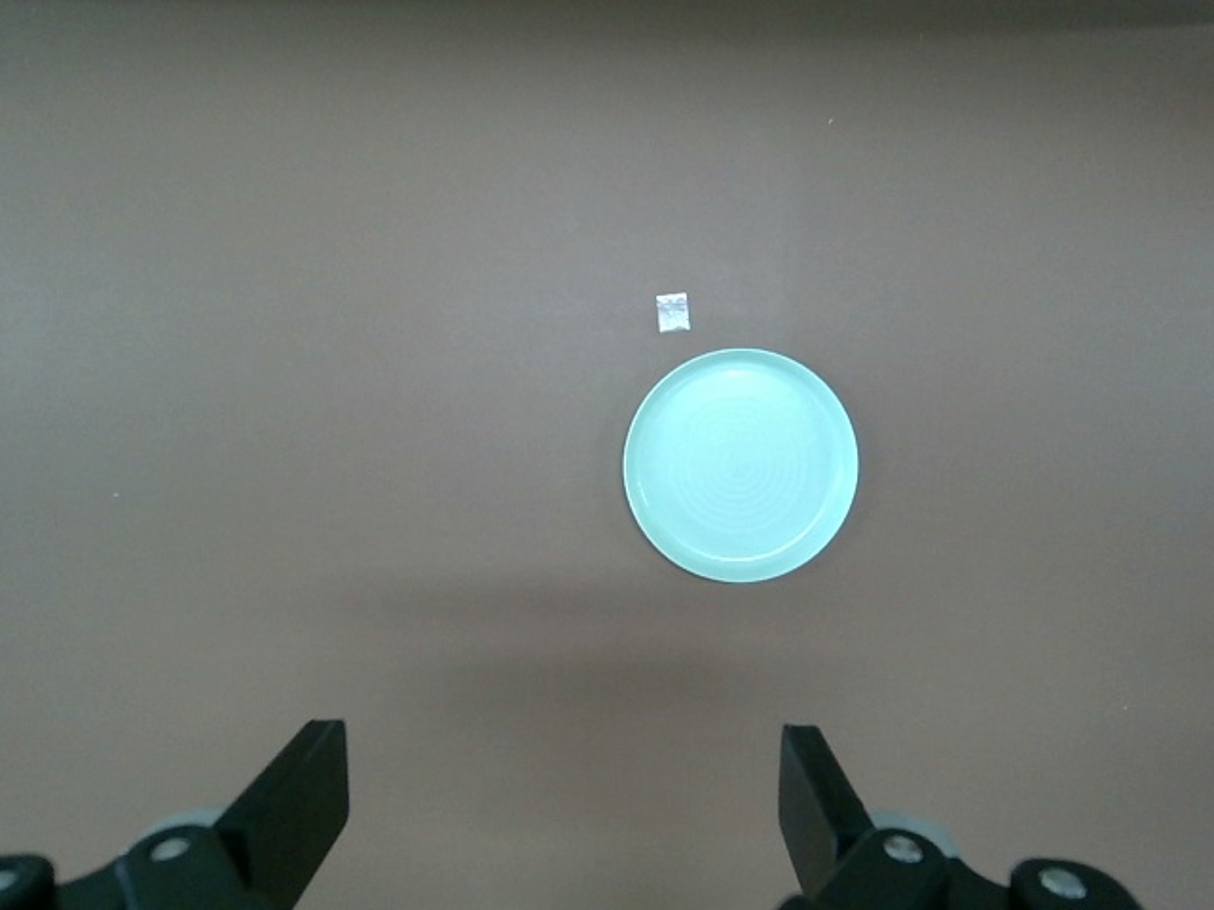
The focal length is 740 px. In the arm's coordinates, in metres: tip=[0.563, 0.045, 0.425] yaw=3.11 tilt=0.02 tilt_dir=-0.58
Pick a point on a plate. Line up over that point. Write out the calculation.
Plate: at (740, 450)
Going straight down, the gripper lands at: (609, 498)
Offset right in the image ≈ 0.106 m
Offset up in the image ≈ 0.037 m
Image right, in the arm's axes = (cos(yaw), sin(yaw)) = (cos(3.11), sin(3.11)) = (-1.000, 0.032)
Image up, in the arm's axes = (-sin(yaw), cos(yaw)) = (-0.032, -1.000)
Move = offset right × image right + offset up × image up = 0.106 × (-1.000, 0.032) + 0.037 × (-0.032, -1.000) = (-0.107, -0.034) m
New position = tip + move = (0.563, 0.045) + (-0.107, -0.034) = (0.456, 0.011) m
Distance to move = √((-0.107)² + (-0.034)²) = 0.112 m
Already lined up (within 0.02 m)? 0.112 ≥ 0.02, so no
